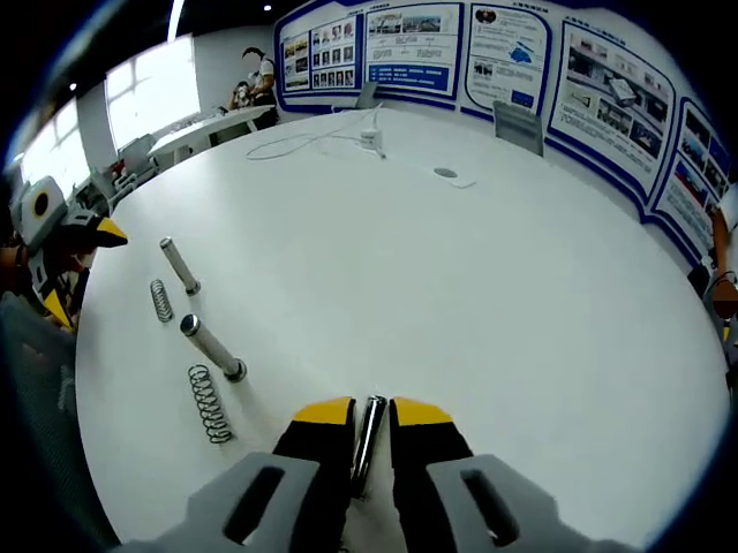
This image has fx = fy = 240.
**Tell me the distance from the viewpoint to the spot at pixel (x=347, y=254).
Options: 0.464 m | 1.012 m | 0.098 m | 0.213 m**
0.213 m

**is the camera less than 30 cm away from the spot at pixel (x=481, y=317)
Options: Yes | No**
Yes

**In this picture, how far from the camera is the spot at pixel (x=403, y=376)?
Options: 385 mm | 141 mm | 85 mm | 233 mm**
141 mm

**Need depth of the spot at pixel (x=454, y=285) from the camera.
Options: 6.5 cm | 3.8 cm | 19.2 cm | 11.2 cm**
19.2 cm

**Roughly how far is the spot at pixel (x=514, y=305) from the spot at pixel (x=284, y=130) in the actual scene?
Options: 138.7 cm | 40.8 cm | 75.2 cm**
75.2 cm

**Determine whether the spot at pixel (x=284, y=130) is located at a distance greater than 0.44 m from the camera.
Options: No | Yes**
Yes

